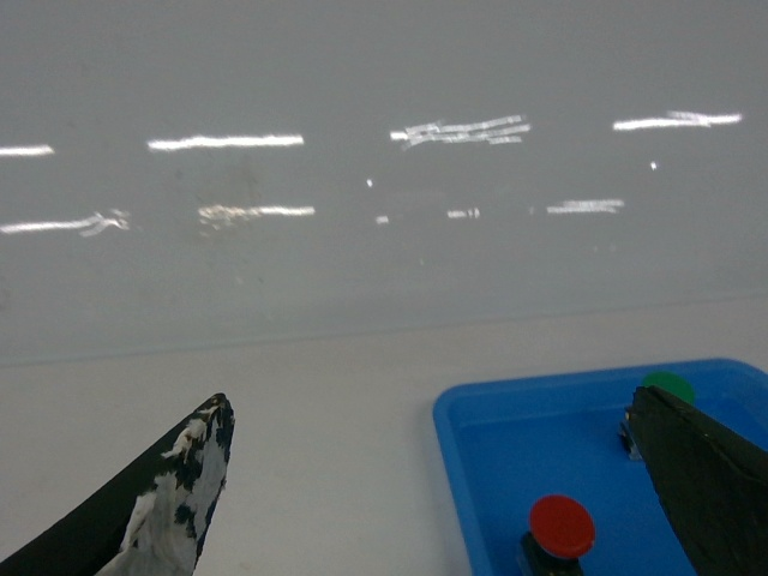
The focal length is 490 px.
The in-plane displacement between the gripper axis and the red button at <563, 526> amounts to 0.090 m right and 0.189 m down.
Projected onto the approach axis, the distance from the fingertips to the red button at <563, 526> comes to 0.105 m.
